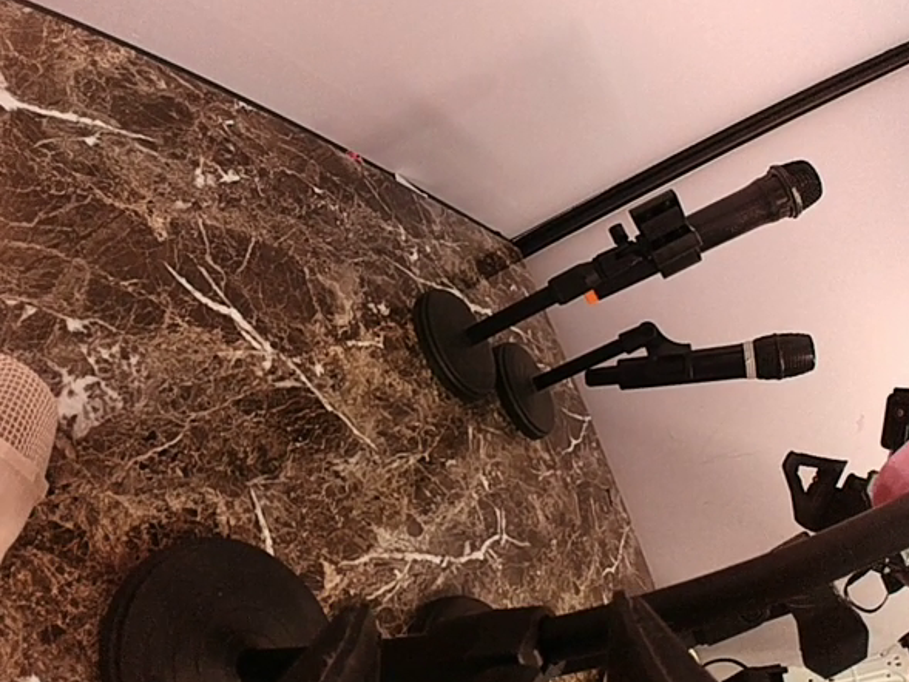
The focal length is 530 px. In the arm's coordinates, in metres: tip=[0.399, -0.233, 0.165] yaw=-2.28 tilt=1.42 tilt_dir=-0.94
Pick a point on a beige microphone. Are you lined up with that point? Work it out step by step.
Beige microphone: pixel (28, 409)
Where the gripper would land, going straight down: (172, 667)
Offset right in the image ≈ -0.088 m
Offset up in the image ≈ 0.041 m
Image right, in the arm's axes = (cos(yaw), sin(yaw)) = (cos(-2.28), sin(-2.28)) = (-0.651, -0.759)
Image up, in the arm's axes = (-sin(yaw), cos(yaw)) = (0.759, -0.651)
Move = offset right * image right + offset up * image up = -0.088 * (-0.651, -0.759) + 0.041 * (0.759, -0.651) = (0.088, 0.040) m
New position = tip + move = (0.399, -0.233) + (0.088, 0.040) = (0.487, -0.193) m
Distance to move = sqrt(0.088^2 + 0.040^2) = 0.097 m
Lined up (within 0.02 m)? 0.097 >= 0.02, so no
